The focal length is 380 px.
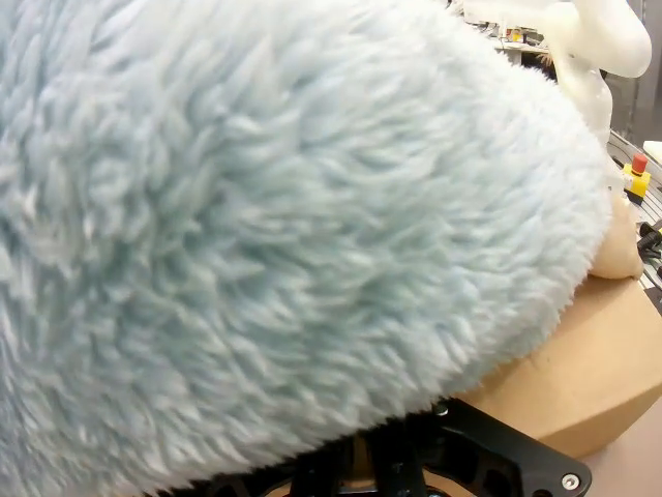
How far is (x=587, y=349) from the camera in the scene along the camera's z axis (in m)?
0.156

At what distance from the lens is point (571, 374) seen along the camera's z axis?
14.8cm

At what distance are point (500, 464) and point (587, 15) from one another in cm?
65.7

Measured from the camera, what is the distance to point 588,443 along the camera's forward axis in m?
0.165

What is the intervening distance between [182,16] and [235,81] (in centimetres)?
1.9

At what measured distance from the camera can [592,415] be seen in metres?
0.131

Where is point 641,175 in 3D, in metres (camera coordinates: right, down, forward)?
(0.694, -0.173, 0.612)

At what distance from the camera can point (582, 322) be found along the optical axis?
0.170m

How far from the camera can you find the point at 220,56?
0.057m

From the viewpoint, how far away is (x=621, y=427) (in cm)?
16.3

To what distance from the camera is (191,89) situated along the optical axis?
0.187ft

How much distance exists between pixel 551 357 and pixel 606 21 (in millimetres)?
569

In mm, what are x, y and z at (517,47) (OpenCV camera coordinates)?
(1044, -1144, 1678)

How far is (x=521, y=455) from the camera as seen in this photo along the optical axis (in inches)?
2.97

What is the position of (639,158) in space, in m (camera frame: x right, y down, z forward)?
(0.678, -0.206, 0.598)
